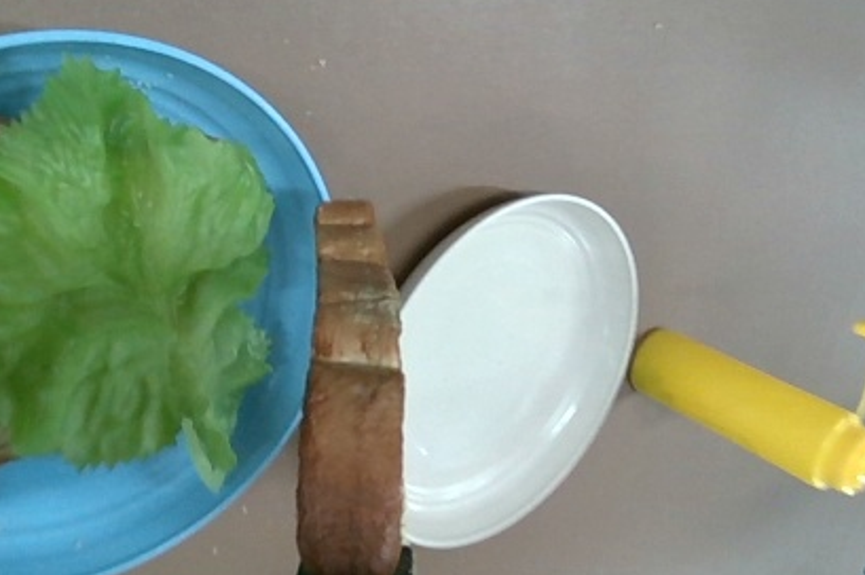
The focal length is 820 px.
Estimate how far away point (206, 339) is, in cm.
27.3
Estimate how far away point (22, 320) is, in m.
0.234
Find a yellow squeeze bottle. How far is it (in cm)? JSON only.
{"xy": [760, 413], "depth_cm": 50.2}
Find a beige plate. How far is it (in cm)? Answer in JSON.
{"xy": [517, 362], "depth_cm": 48.2}
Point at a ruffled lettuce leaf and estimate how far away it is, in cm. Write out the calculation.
Location: (72, 286)
Endpoints: (25, 453), (149, 105)
Size in the image = √((149 - 25)² + (453 - 105)²) = 369 px
Actual size ≈ 11.0 cm
Distance = focal length × actual size / size in the image = 820 × 11.0 / 369 = 24.4 cm
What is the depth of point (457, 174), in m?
0.404
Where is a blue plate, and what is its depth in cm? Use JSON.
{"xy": [1, 533], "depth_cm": 30.0}
